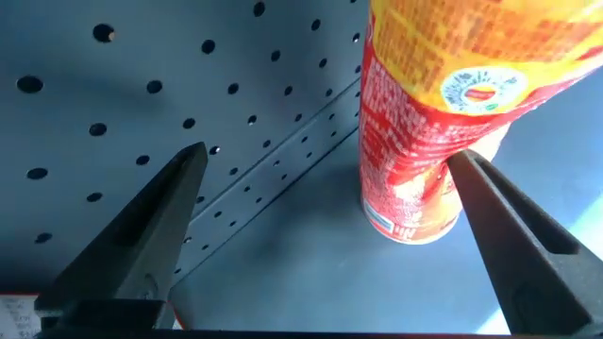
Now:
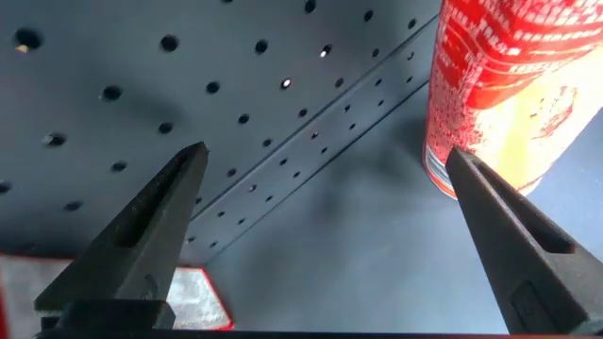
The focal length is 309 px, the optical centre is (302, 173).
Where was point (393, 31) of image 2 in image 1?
[342, 76]
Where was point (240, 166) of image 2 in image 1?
[207, 195]
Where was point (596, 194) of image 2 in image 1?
hidden
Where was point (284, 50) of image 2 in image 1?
[252, 92]
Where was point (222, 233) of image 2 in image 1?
[186, 260]
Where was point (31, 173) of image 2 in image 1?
[7, 207]
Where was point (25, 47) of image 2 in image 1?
[26, 92]
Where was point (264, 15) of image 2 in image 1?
[238, 64]
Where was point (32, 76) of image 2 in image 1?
[28, 118]
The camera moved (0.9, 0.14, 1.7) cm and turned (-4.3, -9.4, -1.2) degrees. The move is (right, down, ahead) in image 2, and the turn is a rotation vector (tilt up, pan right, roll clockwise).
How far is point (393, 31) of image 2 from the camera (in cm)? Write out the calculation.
Match in image 1: (342, 76)
Lens distortion: small
With the camera's turn undone = (342, 76) rotated by (4.3, 9.4, 1.2) degrees = (400, 47)
Disparity in y = 47 − 31 = 16 px
Pixels from centre = 47 − 173 = -126 px
Depth = (focal length × move down − pixels from centre × move ahead) ÷ disparity = (309 × 0.14 − (-126) × 1.7) ÷ 16 = (43.26 − (-214.2)) ÷ 16 = 257.46 ÷ 16 = 16.1 cm
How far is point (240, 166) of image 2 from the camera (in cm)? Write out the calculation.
Match in image 1: (207, 195)
Lens distortion: small
With the camera's turn undone = (207, 195) rotated by (4.3, 9.4, 1.2) degrees = (260, 170)
Disparity in x = 260 − 240 = 20 px
Pixels from centre = 260 − 302 = -42 px
Depth = (focal length × move right − pixels from centre × move ahead) ÷ disparity = (309 × 0.9 − (-42) × 1.7) ÷ 20 = (278.1 − (-71.4)) ÷ 20 = 349.5 ÷ 20 = 17.5 cm
